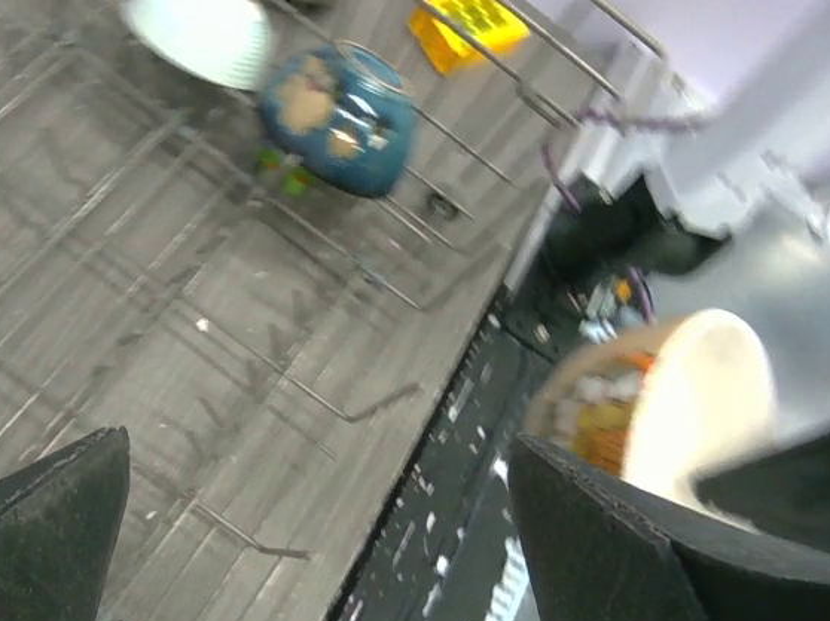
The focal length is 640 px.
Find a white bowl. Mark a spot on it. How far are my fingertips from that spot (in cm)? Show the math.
Where the fingertips would meet: at (316, 438), depth ≈ 14.9 cm
White bowl: at (210, 36), depth ≈ 44.1 cm
Ahead = object depth − fingertip depth = 44.1 − 14.9 = 29.2 cm
Right of the fingertips ≈ -7.8 cm
Down from the fingertips ≈ -24.2 cm
Distance = √(ahead² + right² + down²) = √(29.2² + (-7.8)² + (-24.2)²) = 38.7 cm
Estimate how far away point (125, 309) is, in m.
0.48
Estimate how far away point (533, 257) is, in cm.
59.9
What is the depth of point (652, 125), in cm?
67.5
